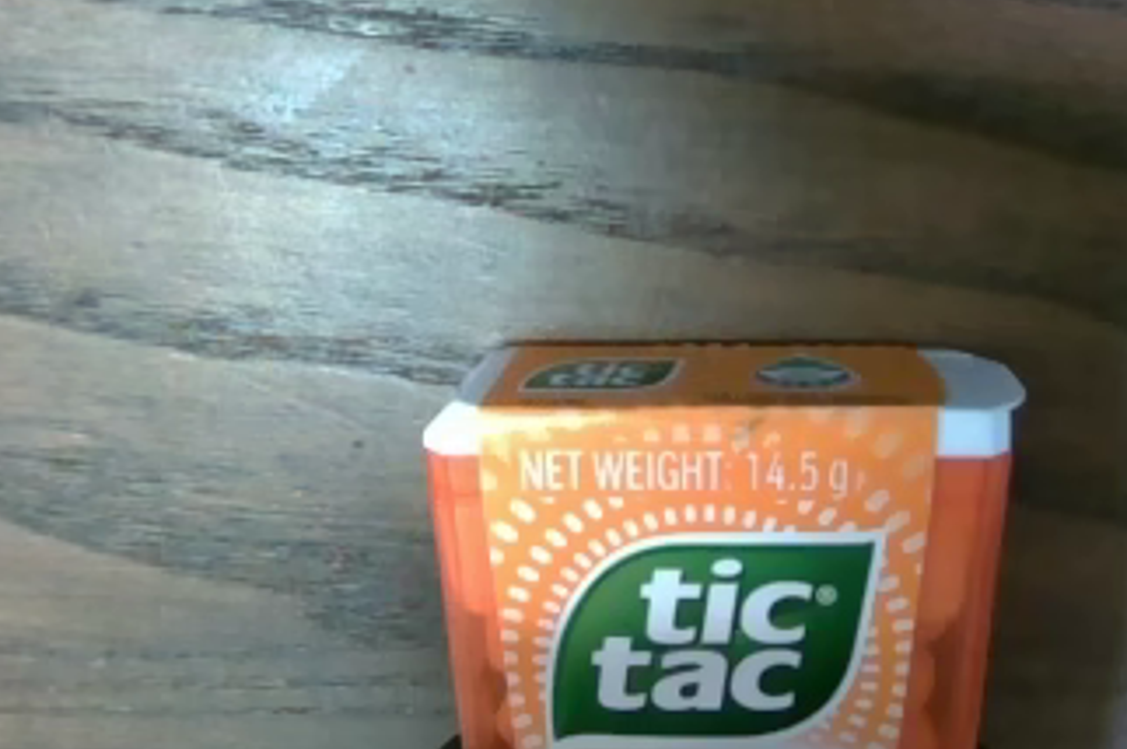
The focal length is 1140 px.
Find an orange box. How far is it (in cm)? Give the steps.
Location: (715, 502)
Endpoints: (456, 682), (981, 682)
Span in pixels = 981 - 456 = 525 px
True span ≈ 3.4 cm
Distance from the camera = focal length * true span / span in pixels = 1140 * 3.4 / 525 = 7.4 cm
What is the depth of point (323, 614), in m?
0.09
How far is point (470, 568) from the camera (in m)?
0.07
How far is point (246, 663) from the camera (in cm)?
9.4
